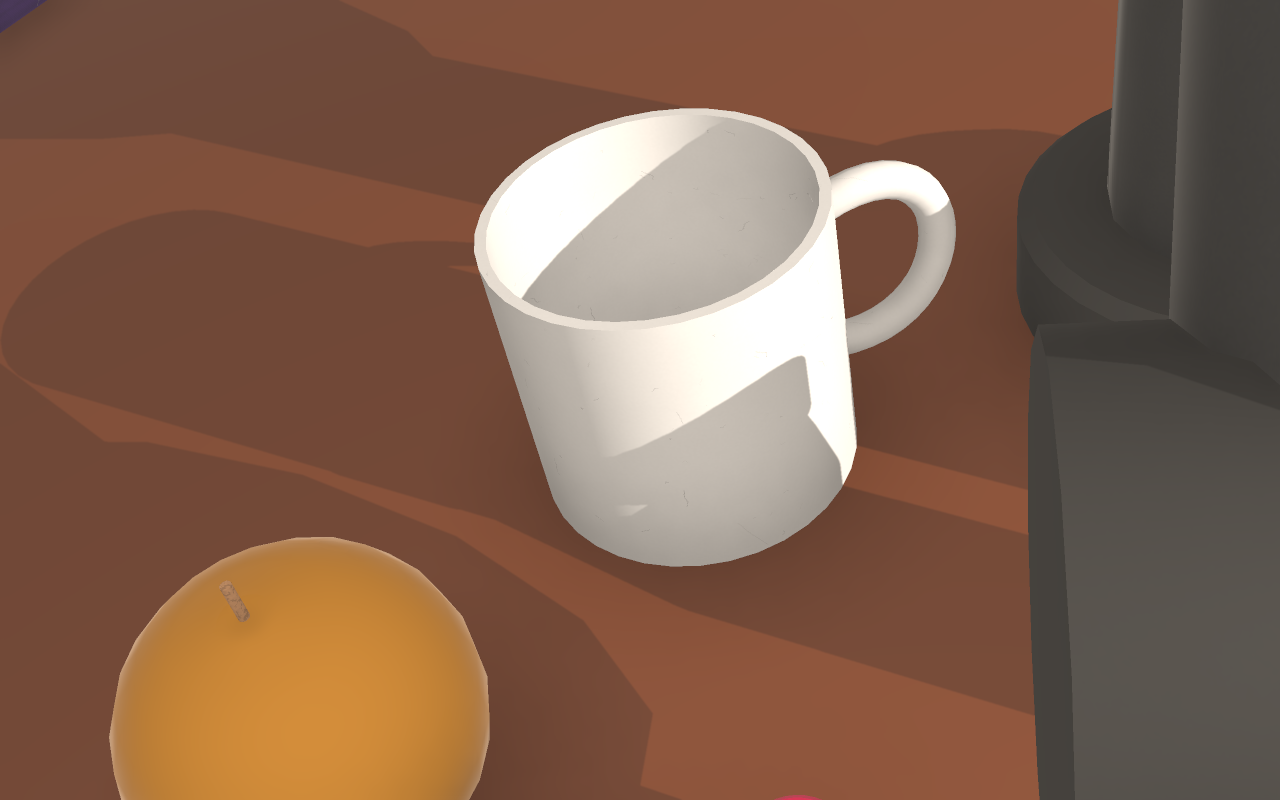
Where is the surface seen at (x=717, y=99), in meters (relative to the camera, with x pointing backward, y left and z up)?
(-0.533, -0.029, 0.113)

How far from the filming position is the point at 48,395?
475 mm

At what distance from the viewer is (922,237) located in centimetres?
38.0

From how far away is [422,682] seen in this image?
28.8 centimetres

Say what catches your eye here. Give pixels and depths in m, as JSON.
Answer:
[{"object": "mug", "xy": [719, 380], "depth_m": 0.329}]

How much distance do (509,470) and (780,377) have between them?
0.105 m

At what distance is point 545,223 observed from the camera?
0.383 metres

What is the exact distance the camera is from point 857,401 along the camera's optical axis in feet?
1.331

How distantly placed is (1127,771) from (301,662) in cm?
17.7

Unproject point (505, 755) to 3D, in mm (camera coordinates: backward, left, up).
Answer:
(-341, 32, -86)

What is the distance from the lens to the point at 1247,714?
144mm

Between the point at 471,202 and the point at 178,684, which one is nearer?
the point at 178,684

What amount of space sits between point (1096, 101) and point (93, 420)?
0.355 meters

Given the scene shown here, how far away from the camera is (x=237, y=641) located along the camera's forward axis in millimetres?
282

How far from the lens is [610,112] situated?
54.0 cm

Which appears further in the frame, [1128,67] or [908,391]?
[908,391]

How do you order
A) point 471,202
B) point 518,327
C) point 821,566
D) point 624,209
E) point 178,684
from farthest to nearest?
point 471,202 → point 624,209 → point 821,566 → point 518,327 → point 178,684

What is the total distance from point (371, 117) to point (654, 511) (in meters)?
0.277
